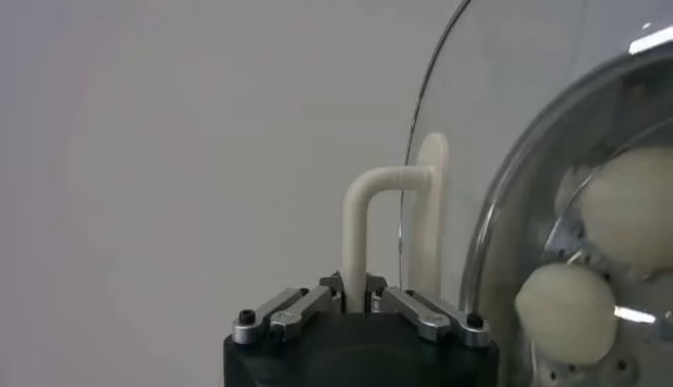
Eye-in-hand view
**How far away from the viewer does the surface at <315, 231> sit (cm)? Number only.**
59.5

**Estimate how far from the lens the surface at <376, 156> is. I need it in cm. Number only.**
59.5

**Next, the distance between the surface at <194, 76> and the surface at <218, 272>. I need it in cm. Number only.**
33.5

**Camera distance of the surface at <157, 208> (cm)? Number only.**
58.6

